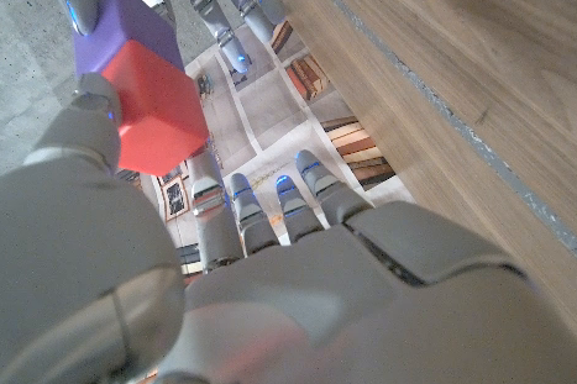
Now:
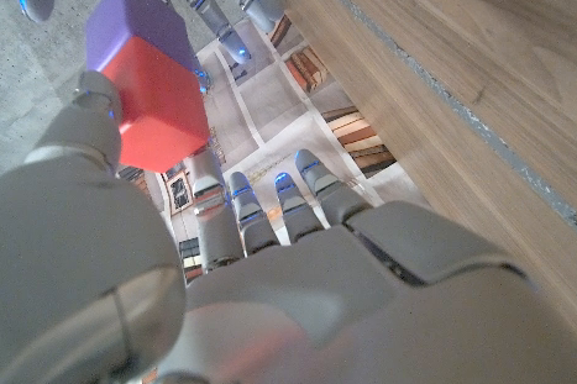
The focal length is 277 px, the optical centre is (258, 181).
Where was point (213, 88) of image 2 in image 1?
[212, 92]
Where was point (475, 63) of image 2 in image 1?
[478, 83]
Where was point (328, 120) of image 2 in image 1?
[327, 129]
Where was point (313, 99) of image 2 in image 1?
[312, 107]
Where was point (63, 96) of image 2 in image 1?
[61, 96]
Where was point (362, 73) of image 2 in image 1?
[362, 84]
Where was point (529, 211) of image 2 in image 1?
[532, 238]
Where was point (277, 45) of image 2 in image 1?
[278, 51]
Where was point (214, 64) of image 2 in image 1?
[214, 69]
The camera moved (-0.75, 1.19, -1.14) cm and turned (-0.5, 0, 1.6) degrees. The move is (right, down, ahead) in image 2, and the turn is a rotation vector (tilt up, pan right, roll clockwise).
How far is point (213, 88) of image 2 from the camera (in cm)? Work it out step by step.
Same point in image 1: (212, 92)
Lens distortion: small, but non-square pixels can throw off triangulation
Estimated depth ~ 86.9 cm
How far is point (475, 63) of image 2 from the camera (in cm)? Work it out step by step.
Same point in image 1: (478, 83)
Lens distortion: small, but non-square pixels can throw off triangulation
Estimated depth ~ 23.0 cm
